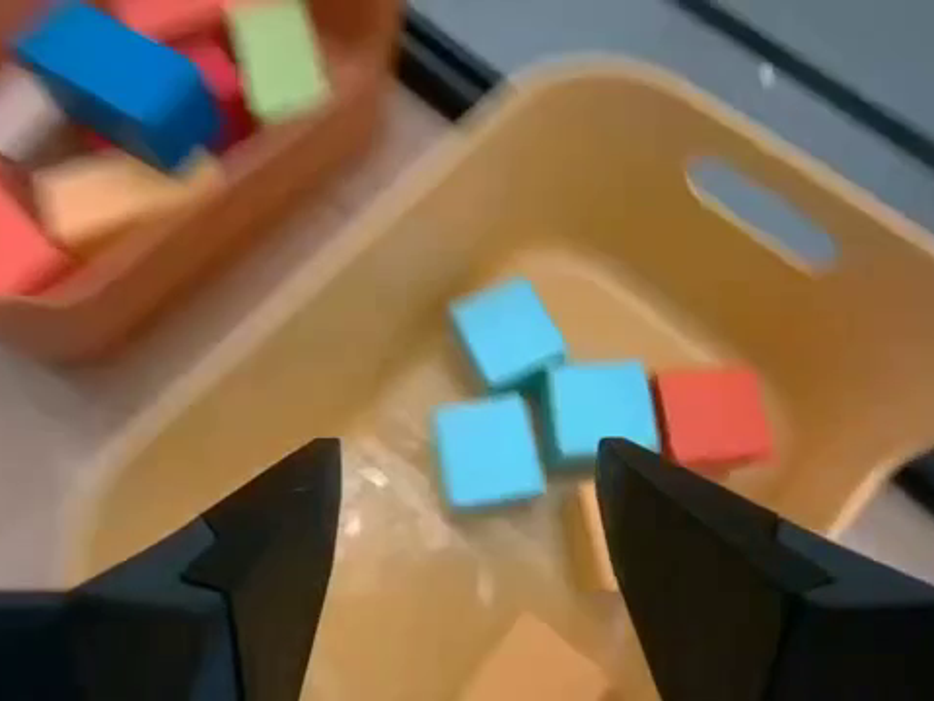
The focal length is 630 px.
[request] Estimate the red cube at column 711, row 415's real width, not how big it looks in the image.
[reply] approximately 31 millimeters
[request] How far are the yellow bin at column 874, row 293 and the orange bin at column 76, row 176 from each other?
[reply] approximately 253 millimeters
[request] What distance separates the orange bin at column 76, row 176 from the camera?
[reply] approximately 224 millimeters
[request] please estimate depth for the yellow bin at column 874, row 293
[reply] approximately 165 millimeters
